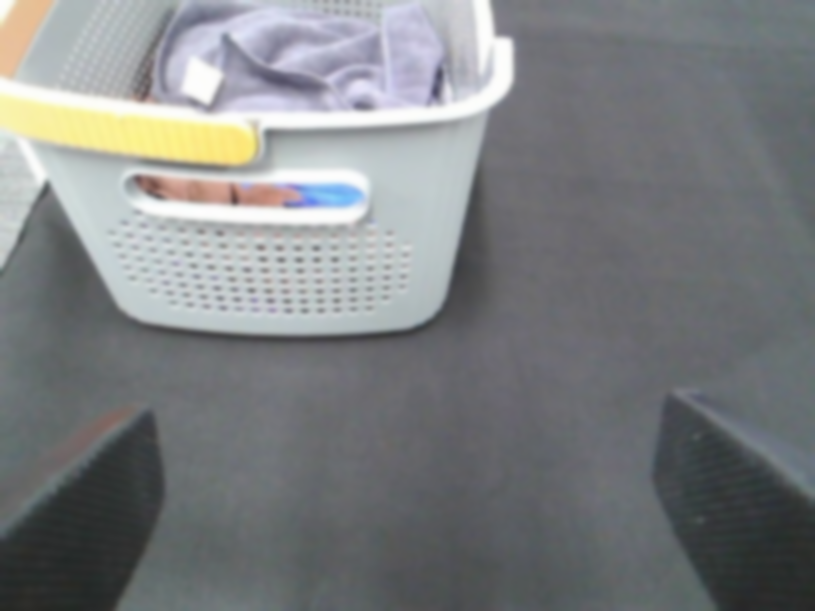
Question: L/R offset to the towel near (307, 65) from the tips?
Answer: 0.070 m left

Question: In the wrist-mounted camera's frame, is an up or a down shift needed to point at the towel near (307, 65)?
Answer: up

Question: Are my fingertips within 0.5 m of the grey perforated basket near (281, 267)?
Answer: yes

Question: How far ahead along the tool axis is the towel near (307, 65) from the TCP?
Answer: ~0.418 m

